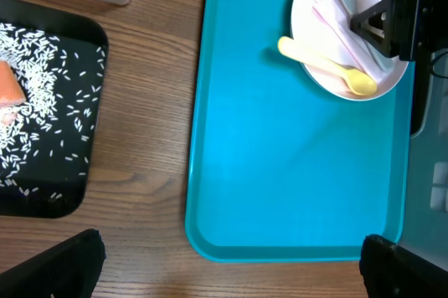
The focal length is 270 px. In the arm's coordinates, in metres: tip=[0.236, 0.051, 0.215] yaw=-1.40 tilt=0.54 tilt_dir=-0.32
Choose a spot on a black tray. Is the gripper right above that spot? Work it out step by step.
Black tray: at (52, 173)
Where the gripper would land: (179, 179)
Error right in the picture ~ -0.127 m
Error up in the picture ~ 0.009 m
Picture right, in the arm's axes = (cos(yaw), sin(yaw)) = (cos(-1.40), sin(-1.40)) = (0.170, -0.985)
Picture up, in the arm's axes = (-sin(yaw), cos(yaw)) = (0.985, 0.170)
Move = error right * picture right + error up * picture up = -0.127 * (0.170, -0.985) + 0.009 * (0.985, 0.170) = (-0.013, 0.127) m
Target = tip + move = (0.236, 0.051) + (-0.013, 0.127) = (0.223, 0.178) m
Length of the move = sqrt((-0.013)**2 + 0.127**2) = 0.128 m
Lined up (within 0.02 m)? 0.128 >= 0.02, so no
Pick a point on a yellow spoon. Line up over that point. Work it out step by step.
Yellow spoon: at (294, 50)
Where the gripper would land: (179, 179)
Error right in the picture ~ 0.125 m
Error up in the picture ~ 0.148 m
Picture right, in the arm's axes = (cos(yaw), sin(yaw)) = (cos(-1.40), sin(-1.40)) = (0.170, -0.985)
Picture up, in the arm's axes = (-sin(yaw), cos(yaw)) = (0.985, 0.170)
Move = error right * picture right + error up * picture up = 0.125 * (0.170, -0.985) + 0.148 * (0.985, 0.170) = (0.167, -0.098) m
Target = tip + move = (0.236, 0.051) + (0.167, -0.098) = (0.403, -0.047) m
Length of the move = sqrt(0.167**2 + (-0.098)**2) = 0.194 m
Lined up to begin with (within 0.02 m)? 0.194 >= 0.02, so no
